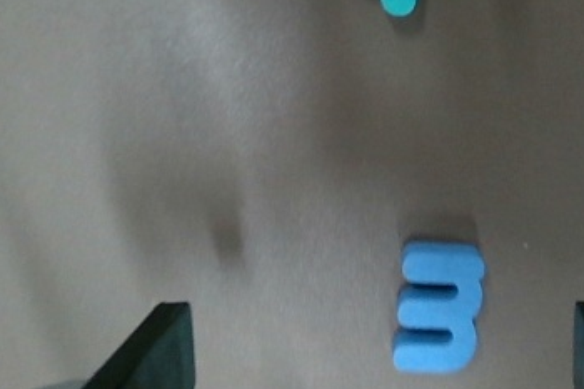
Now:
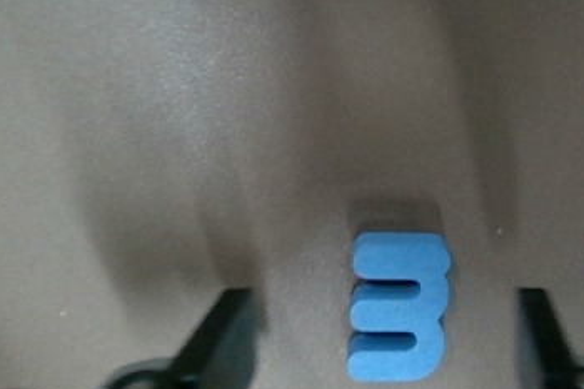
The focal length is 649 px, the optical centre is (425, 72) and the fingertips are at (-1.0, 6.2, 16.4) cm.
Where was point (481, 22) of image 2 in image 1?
[517, 67]
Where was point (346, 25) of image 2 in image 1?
[404, 67]
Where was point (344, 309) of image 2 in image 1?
[391, 307]
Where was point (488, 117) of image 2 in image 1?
[519, 147]
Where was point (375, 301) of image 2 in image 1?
[420, 301]
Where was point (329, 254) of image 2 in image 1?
[380, 259]
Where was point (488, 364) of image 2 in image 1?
[510, 360]
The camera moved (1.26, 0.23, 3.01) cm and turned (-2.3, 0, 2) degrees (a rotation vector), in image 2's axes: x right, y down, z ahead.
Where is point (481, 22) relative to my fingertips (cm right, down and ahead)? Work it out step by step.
In image 1: (517, 67)
Lens distortion: small
With the camera's turn undone = (517, 67) rotated by (2.3, 0, -2) degrees = (516, 38)
Disparity in x = 516 - 481 = 35 px
Pixels from centre = 516 - 425 = 91 px
Depth = (focal length · move right - pixels from centre · move ahead) / disparity = (649 · 1.26 - 91 · 3.01) / 35 = (817.74 - 273.91) / 35 = 543.83 / 35 = 15.5 cm
Right of the camera = (x - centre x) · depth / focal length = (481 - 425) · 15.5 / 649 = 1.3 cm
Down from the camera = (y - centre y) · depth / focal length = (22 - 72) · 15.5 / 649 = -1.2 cm
Offset = (right, down, depth) - fingertips = (1.3, -1.2, 15.5) - (-1.0, 6.2, 16.4) = (2.3, -7.4, -0.9) cm
Would closing now pinch that exact spot? no
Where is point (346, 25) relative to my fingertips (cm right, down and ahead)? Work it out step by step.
In image 1: (404, 67)
Lens distortion: small
With the camera's turn undone = (404, 67) rotated by (2.3, 0, -2) degrees = (403, 42)
Disparity in x = 403 - 346 = 57 px
Pixels from centre = 403 - 425 = -22 px
Depth = (focal length · move right - pixels from centre · move ahead) / disparity = (649 · 1.26 - (-22) · 3.01) / 57 = (817.74 - (-66.22)) / 57 = 883.96 / 57 = 15.5 cm
Right of the camera = (x - centre x) · depth / focal length = (346 - 425) · 15.5 / 649 = -1.9 cm
Down from the camera = (y - centre y) · depth / focal length = (25 - 72) · 15.5 / 649 = -1.1 cm
Offset = (right, down, depth) - fingertips = (-1.9, -1.1, 15.5) - (-1.0, 6.2, 16.4) = (-0.9, -7.3, -0.9) cm
Would closing now pinch that exact spot? no
